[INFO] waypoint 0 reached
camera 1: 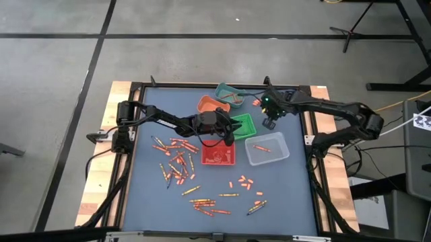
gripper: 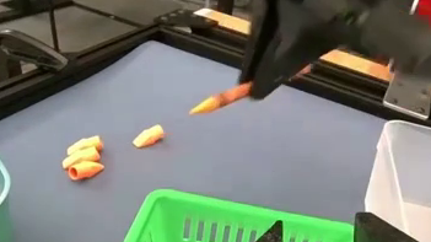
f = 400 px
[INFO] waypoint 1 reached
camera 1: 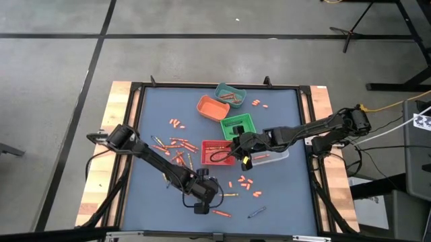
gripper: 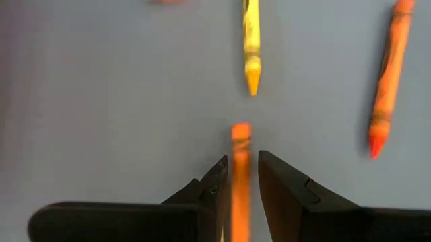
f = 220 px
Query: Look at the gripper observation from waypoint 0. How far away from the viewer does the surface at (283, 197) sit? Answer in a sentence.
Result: That's 11.5 inches.
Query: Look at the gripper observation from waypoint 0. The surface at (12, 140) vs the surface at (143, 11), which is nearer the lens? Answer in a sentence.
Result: The surface at (12, 140) is nearer.
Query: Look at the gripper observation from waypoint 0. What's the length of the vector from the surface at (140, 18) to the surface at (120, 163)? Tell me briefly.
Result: Somewhere around 106.4 inches.
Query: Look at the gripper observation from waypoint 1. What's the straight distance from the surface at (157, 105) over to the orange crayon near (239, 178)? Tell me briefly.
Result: Somewhere around 2.2 inches.
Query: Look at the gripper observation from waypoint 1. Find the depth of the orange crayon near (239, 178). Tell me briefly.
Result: About 4.2 inches.
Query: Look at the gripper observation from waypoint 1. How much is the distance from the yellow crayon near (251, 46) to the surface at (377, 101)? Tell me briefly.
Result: Best guess: 2.9 inches.
